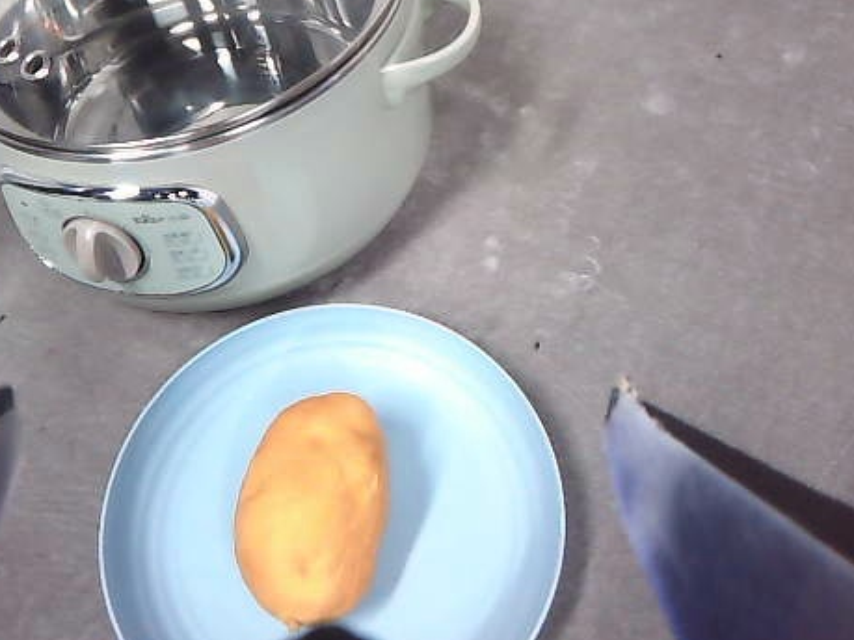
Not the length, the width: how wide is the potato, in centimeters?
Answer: 6.1
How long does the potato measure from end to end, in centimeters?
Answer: 8.8
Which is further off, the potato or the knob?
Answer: knob
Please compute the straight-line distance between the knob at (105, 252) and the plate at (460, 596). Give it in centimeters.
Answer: 21.6
